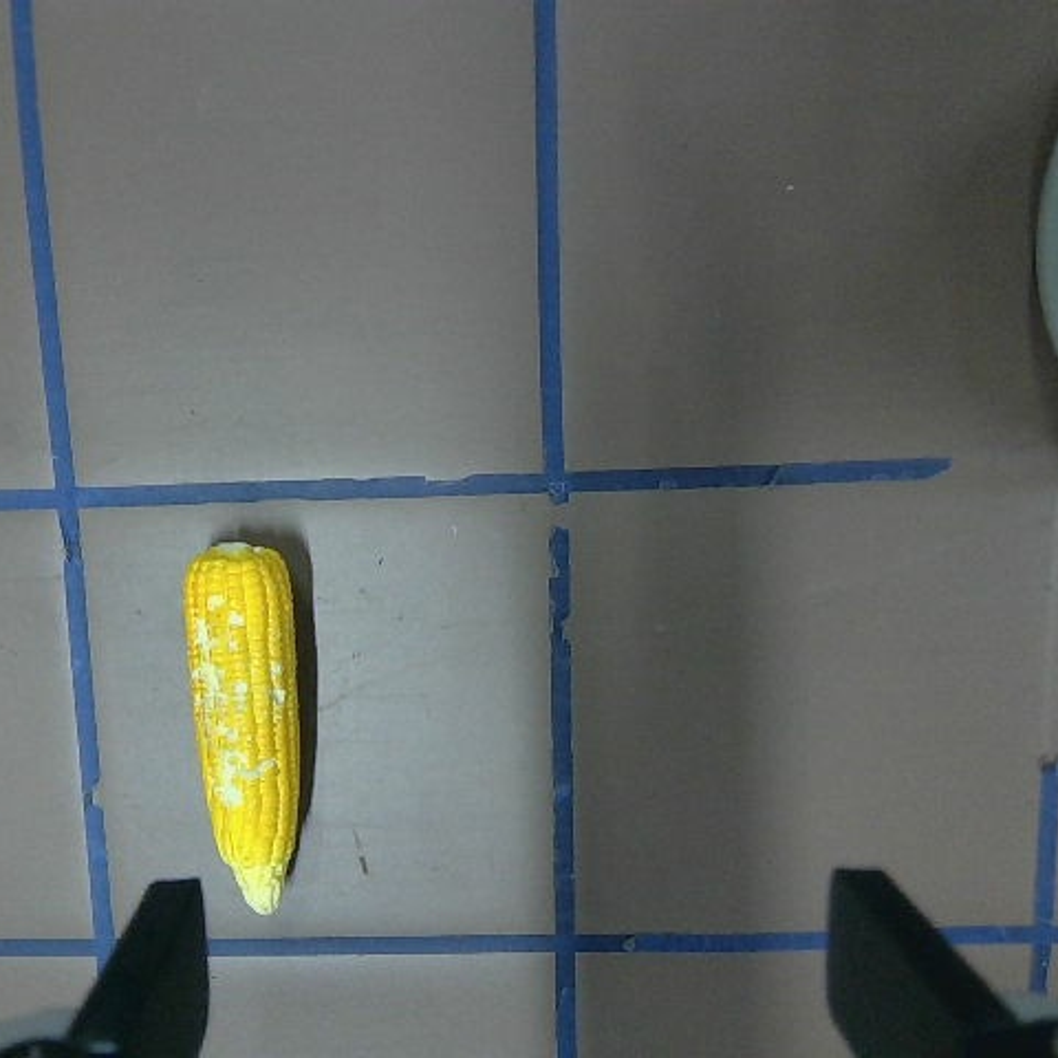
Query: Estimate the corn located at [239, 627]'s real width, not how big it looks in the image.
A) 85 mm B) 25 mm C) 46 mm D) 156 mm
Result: C
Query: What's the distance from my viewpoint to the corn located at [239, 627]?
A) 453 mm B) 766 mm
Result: A
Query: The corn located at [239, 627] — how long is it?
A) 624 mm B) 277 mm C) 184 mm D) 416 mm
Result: C
